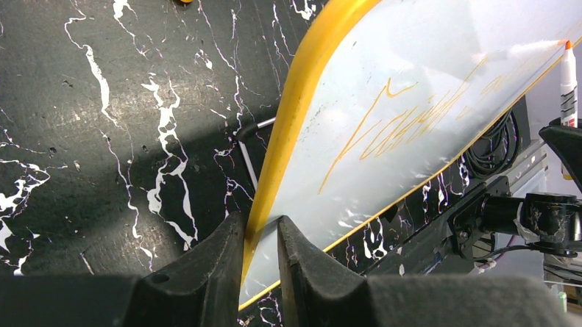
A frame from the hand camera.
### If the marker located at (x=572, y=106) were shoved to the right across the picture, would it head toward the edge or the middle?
the edge

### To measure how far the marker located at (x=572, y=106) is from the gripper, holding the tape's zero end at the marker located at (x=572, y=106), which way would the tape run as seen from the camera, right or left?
left

